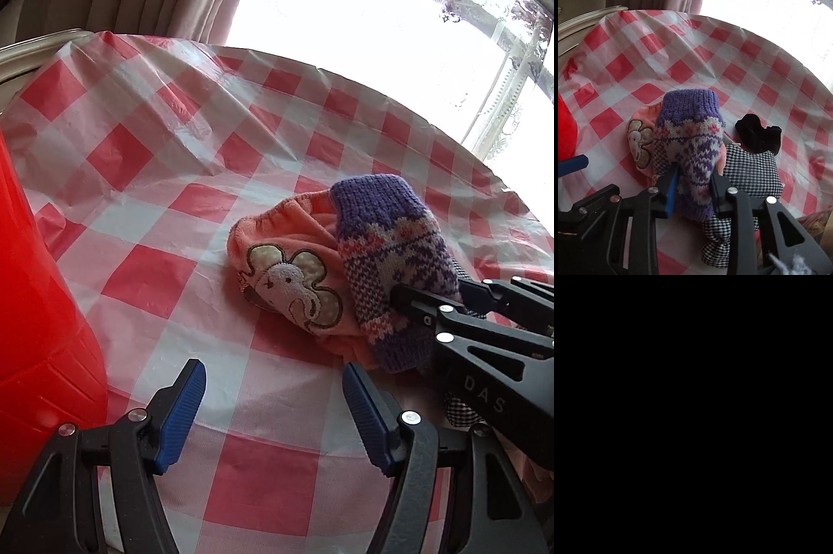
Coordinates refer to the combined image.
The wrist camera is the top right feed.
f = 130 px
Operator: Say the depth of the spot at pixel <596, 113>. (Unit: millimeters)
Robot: 199 millimeters.
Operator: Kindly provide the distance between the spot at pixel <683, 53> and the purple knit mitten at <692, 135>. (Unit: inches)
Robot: 11.3 inches.
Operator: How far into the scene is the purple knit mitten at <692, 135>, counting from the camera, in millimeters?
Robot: 111 millimeters.
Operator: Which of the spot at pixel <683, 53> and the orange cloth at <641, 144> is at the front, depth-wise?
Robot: The orange cloth at <641, 144>.
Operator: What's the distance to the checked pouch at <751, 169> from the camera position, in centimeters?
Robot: 13.9 centimeters.
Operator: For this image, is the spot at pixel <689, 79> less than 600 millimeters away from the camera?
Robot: Yes.
